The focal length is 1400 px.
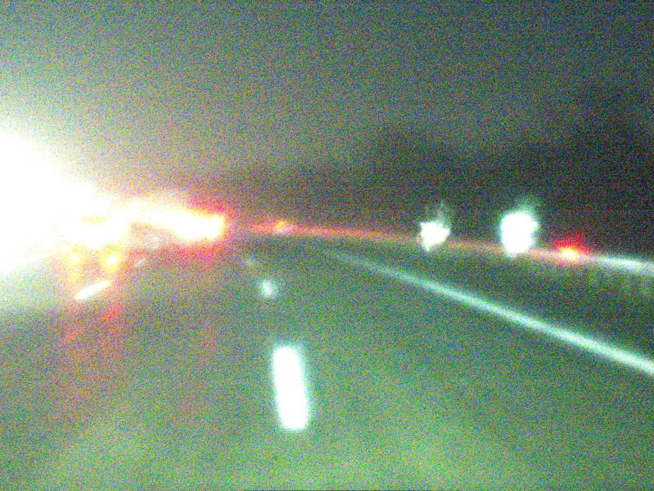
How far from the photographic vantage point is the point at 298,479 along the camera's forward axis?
329 inches

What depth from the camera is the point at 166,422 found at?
10.6 m

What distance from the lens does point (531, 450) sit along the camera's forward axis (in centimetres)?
950

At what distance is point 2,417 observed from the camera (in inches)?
428

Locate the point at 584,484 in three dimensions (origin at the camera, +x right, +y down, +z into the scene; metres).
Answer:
(1.52, 1.40, 8.25)

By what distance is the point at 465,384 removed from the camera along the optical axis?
1315 cm

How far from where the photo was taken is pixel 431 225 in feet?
181

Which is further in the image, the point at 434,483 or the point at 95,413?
the point at 95,413

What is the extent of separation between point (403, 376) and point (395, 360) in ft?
6.22

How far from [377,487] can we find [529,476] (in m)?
1.01

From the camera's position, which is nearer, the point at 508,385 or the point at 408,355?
the point at 508,385

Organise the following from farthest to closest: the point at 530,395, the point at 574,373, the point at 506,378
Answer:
1. the point at 574,373
2. the point at 506,378
3. the point at 530,395

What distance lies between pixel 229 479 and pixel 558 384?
563 cm

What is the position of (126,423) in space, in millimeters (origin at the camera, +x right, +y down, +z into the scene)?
(-1516, 1339, 10623)

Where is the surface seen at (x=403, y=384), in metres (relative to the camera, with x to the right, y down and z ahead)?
(0.71, 1.29, 13.10)

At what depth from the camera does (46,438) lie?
971 cm

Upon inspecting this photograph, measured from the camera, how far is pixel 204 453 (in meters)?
9.14

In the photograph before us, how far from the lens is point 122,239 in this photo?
179 ft

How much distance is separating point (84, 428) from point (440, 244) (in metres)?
45.2

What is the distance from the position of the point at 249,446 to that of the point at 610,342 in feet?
30.3

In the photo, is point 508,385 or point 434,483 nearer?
point 434,483

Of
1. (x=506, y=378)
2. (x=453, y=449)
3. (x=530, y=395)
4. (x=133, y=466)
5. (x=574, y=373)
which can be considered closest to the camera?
(x=133, y=466)

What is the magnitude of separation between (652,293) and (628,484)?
20.0 meters
